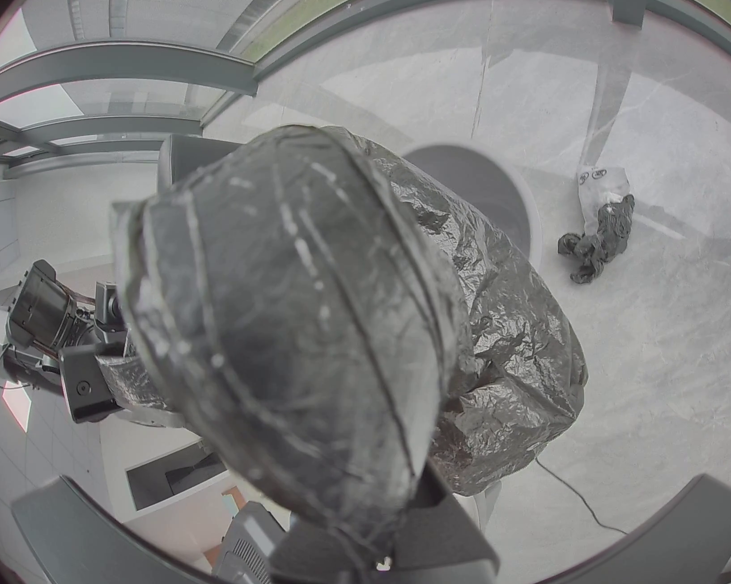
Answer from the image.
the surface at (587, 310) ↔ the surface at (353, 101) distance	75.9 centimeters
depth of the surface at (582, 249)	24.0 centimeters
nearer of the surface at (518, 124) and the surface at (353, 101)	the surface at (518, 124)
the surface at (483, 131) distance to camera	36.1 centimeters
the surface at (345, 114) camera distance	57.6 centimeters
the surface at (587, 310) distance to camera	29.7 centimeters
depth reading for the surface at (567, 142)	26.7 centimeters
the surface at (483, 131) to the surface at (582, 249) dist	29.1 centimeters
